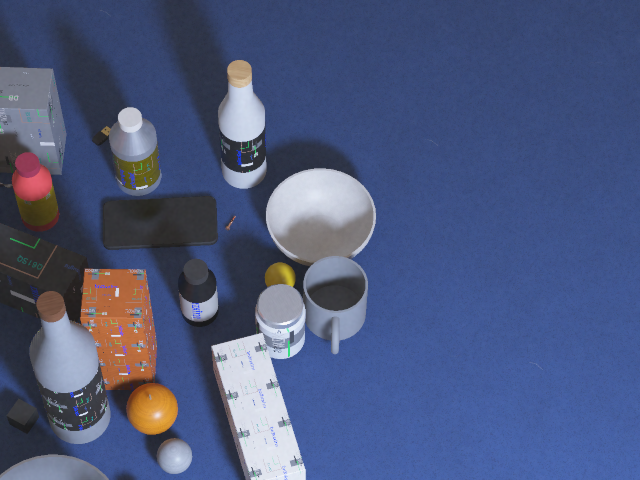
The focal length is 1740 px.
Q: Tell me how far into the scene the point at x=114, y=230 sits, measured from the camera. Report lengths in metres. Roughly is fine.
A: 2.3 m
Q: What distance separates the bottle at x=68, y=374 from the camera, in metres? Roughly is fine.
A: 2.0 m
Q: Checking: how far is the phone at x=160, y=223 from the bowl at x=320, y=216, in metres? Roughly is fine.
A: 0.2 m
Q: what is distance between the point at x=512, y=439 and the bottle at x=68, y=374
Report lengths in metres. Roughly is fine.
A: 0.6 m
